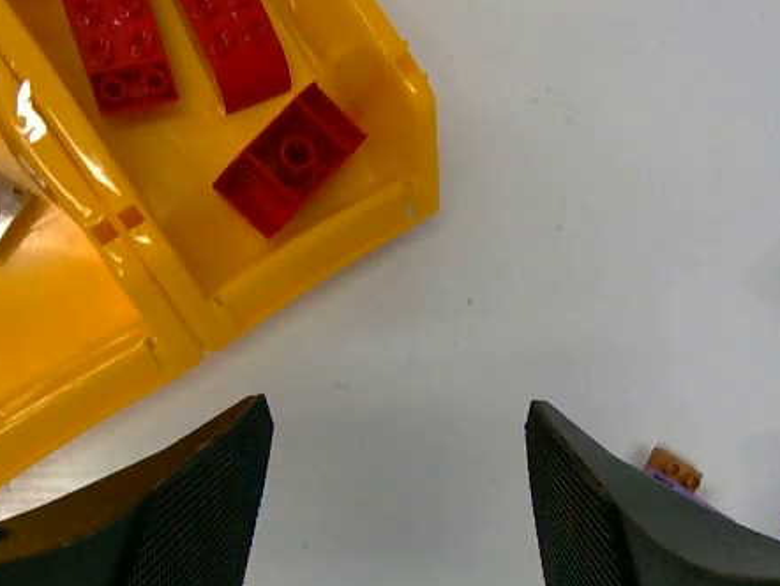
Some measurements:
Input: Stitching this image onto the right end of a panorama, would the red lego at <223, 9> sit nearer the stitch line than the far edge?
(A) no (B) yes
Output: (B) yes
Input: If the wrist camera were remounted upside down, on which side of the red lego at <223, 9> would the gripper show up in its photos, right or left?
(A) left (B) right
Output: (A) left
